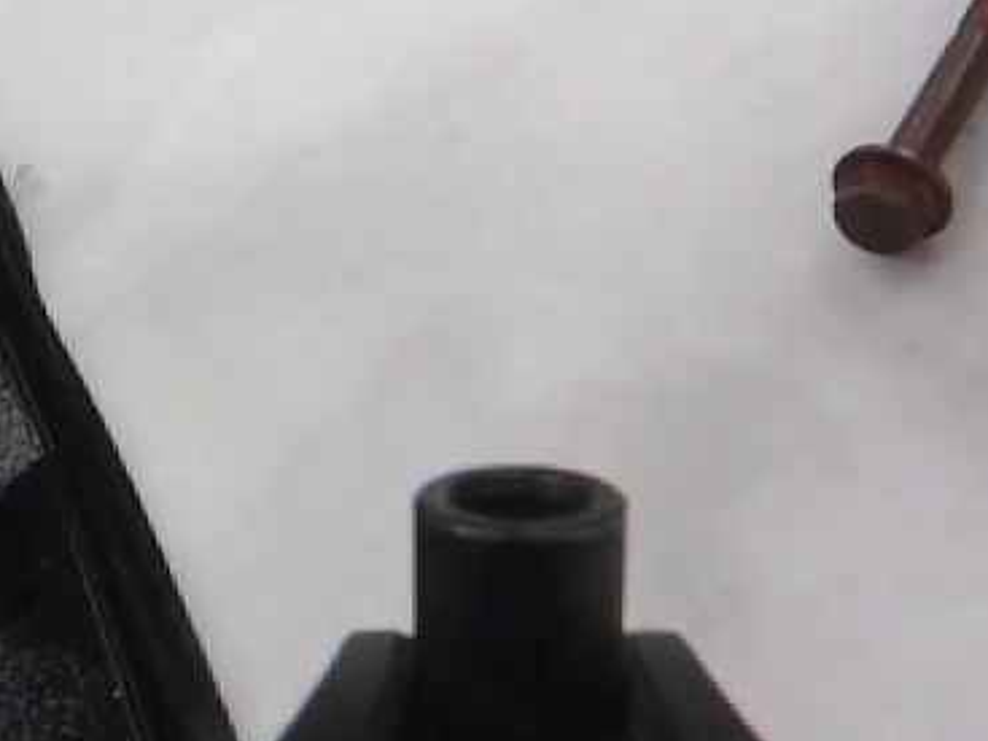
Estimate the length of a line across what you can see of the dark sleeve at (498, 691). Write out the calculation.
Actual size ≈ 1.7 cm
Edge pixels: (416, 691), (620, 693)
Size in the image = √((620 − 416)² + (693 − 691)²) = 204 px
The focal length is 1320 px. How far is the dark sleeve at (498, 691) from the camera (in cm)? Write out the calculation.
Distance = focal length × actual size ÷ size in the image = 1320 × 1.7 ÷ 204 = 11.0 cm
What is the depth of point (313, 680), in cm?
22.0
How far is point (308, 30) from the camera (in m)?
0.333
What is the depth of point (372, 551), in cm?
23.1
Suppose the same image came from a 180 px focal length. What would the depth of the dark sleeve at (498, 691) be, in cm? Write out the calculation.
Distance = focal length × actual size ÷ size in the image = 180 × 1.7 ÷ 204 = 1.5 cm
